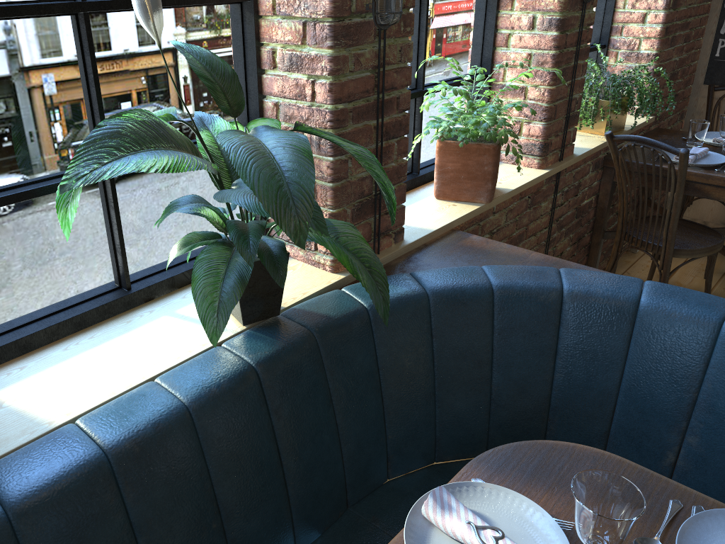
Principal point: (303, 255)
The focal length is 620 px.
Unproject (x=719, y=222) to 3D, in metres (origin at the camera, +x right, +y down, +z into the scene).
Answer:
(2.57, -0.21, 3.85)

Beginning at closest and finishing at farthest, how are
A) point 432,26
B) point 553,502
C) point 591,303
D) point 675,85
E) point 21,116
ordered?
point 553,502 → point 21,116 → point 591,303 → point 432,26 → point 675,85

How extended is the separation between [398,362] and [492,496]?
1.46 feet

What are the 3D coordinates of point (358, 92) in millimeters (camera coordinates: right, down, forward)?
(133, -396, 1510)

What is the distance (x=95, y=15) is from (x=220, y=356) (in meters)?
0.75

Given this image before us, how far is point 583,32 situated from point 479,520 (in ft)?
6.54

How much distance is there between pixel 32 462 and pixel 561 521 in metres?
0.91

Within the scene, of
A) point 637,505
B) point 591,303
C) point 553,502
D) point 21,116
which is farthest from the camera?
point 591,303

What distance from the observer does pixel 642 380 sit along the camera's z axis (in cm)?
149

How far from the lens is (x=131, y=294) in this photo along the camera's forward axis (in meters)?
1.49

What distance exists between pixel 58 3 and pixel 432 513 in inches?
45.8

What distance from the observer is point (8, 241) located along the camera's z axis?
1285mm

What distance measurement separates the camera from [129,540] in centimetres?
108

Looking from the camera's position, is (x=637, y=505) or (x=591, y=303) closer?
(x=637, y=505)

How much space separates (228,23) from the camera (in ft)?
5.03

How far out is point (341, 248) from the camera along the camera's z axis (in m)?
1.24

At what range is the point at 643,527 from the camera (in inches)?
42.4

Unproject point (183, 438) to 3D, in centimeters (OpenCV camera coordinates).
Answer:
(-22, 34, 115)

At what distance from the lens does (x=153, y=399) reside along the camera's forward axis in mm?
1175

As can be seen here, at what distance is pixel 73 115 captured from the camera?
1313 mm

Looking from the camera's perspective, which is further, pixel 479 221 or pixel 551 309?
pixel 479 221

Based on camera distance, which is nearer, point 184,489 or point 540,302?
point 184,489

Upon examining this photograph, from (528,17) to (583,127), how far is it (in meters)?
0.88
